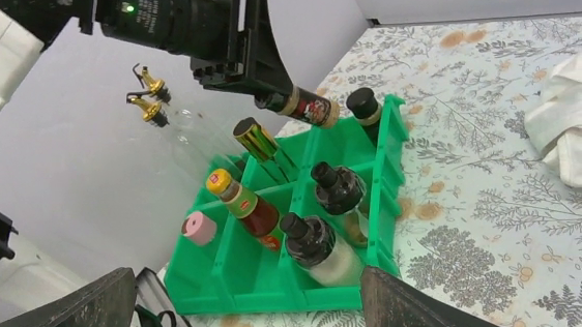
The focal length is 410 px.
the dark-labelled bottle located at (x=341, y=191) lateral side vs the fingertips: Right
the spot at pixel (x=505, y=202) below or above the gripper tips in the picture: Above
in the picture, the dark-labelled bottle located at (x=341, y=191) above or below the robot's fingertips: Above
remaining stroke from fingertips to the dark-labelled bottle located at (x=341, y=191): 26 centimetres
